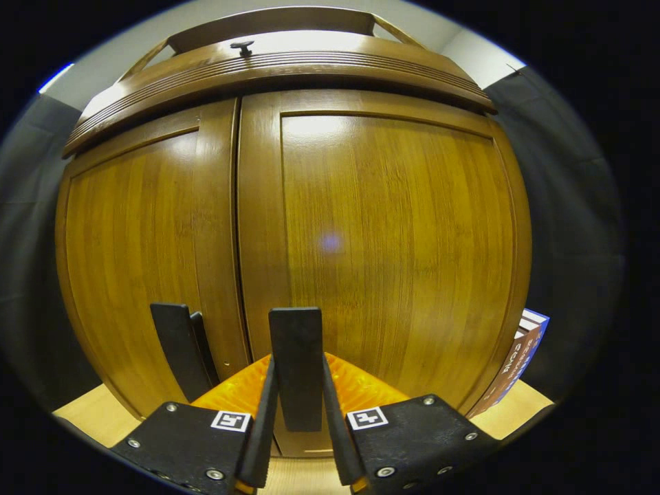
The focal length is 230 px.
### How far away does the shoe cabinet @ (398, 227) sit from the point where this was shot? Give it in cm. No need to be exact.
17

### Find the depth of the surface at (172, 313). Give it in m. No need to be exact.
0.12

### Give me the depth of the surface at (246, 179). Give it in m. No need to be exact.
0.15

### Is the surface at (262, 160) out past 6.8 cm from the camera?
Yes.

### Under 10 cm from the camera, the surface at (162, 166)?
No.

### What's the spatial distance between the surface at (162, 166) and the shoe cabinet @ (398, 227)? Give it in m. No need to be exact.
0.21

